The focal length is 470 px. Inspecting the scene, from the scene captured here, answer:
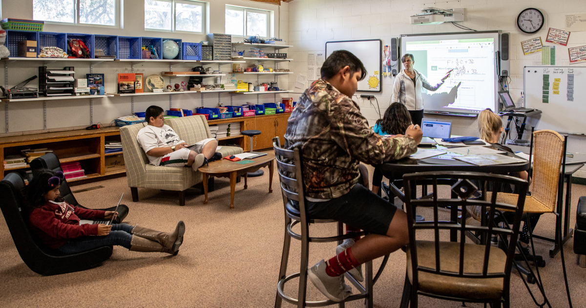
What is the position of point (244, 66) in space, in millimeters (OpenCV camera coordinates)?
(-791, -1441, 7695)

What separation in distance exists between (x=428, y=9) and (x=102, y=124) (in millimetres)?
4447

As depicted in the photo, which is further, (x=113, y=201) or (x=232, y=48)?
(x=232, y=48)

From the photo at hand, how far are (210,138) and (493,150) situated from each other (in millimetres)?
3862

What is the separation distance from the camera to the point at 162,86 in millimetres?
6469

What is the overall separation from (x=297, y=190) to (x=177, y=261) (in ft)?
5.32

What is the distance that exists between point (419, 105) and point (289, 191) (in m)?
4.46

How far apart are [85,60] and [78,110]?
65 cm

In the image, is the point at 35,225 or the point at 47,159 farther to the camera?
the point at 47,159

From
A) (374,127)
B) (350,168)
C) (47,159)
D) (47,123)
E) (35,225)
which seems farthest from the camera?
(47,123)

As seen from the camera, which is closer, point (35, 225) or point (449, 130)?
point (35, 225)

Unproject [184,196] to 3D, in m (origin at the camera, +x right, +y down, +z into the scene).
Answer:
(-1.08, 0.42, 4.66)

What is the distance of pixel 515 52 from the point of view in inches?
227

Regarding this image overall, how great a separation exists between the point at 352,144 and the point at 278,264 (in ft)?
5.23

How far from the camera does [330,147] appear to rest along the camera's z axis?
1897mm

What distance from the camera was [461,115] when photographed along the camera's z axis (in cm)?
634

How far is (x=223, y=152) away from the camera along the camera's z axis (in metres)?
5.36

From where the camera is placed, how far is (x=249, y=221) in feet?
13.6

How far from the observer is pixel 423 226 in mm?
1641

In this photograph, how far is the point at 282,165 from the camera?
200 centimetres

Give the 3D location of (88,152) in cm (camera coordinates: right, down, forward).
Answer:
(-246, -2, 561)

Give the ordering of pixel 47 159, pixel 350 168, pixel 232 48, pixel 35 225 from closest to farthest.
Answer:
pixel 350 168 → pixel 35 225 → pixel 47 159 → pixel 232 48

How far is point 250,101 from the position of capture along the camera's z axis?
7.91 meters
